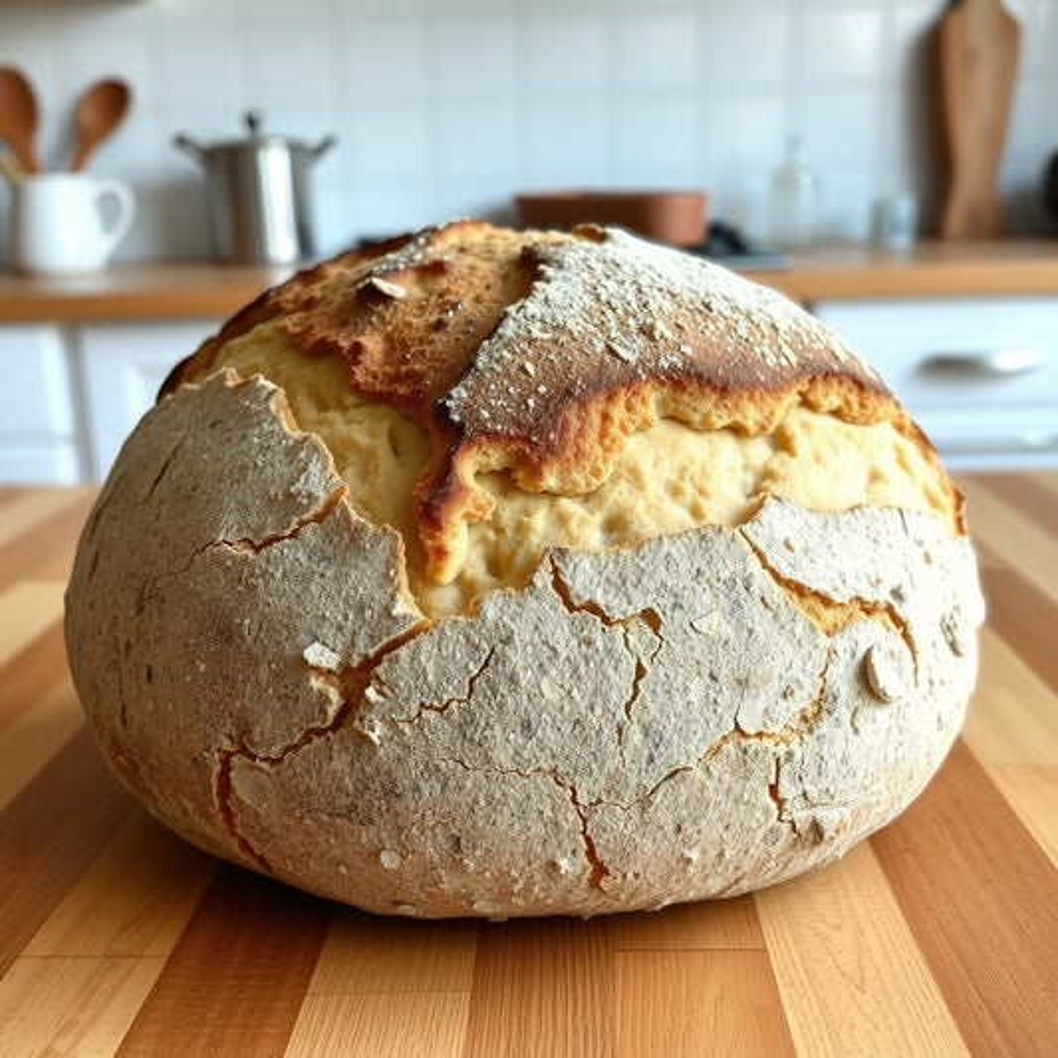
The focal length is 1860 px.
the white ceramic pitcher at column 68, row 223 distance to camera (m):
2.34
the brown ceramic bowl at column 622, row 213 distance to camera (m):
2.21
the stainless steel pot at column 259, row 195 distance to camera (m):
2.34
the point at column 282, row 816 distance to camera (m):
1.02
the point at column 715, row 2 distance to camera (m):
2.43
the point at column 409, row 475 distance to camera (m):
1.03
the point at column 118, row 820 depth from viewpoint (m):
1.14
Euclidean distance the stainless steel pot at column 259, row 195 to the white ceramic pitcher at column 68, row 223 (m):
0.24
